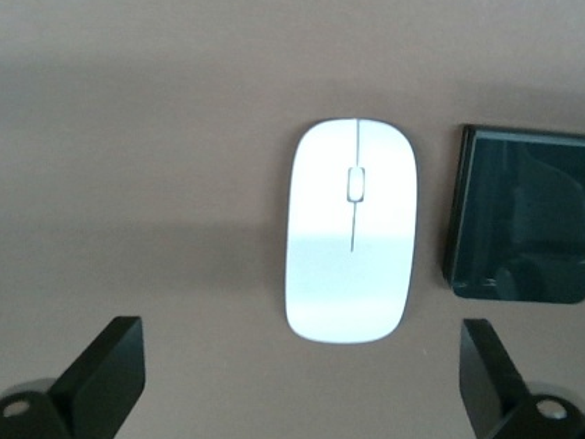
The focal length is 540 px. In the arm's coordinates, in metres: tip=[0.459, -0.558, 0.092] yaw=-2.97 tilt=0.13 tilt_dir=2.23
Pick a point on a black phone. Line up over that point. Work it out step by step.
Black phone: pixel (536, 215)
Going straight down, the gripper lands at: (301, 251)
Gap right in the picture ≈ 0.109 m
Gap up in the picture ≈ 0.009 m
Picture right, in the arm's axes = (cos(yaw), sin(yaw)) = (cos(-2.97), sin(-2.97)) = (-0.985, -0.171)
Picture up, in the arm's axes = (-sin(yaw), cos(yaw)) = (0.171, -0.985)
Move = gap right * picture right + gap up * picture up = 0.109 * (-0.985, -0.171) + 0.009 * (0.171, -0.985) = (-0.106, -0.028) m
New position = tip + move = (0.459, -0.558) + (-0.106, -0.028) = (0.353, -0.586) m
Distance to move = sqrt((-0.106)^2 + (-0.028)^2) = 0.110 m
Lined up already (within 0.02 m)? 0.110 >= 0.02, so no
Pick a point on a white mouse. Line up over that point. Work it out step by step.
White mouse: pixel (350, 230)
Going straight down, the gripper lands at: (301, 251)
Gap right in the picture ≈ 0.021 m
Gap up in the picture ≈ 0.010 m
Picture right, in the arm's axes = (cos(yaw), sin(yaw)) = (cos(-2.97), sin(-2.97)) = (-0.985, -0.171)
Picture up, in the arm's axes = (-sin(yaw), cos(yaw)) = (0.171, -0.985)
Move = gap right * picture right + gap up * picture up = 0.021 * (-0.985, -0.171) + 0.010 * (0.171, -0.985) = (-0.019, -0.013) m
New position = tip + move = (0.459, -0.558) + (-0.019, -0.013) = (0.440, -0.571) m
Distance to move = sqrt((-0.019)^2 + (-0.013)^2) = 0.023 m
Lined up already (within 0.02 m)? 0.023 >= 0.02, so no
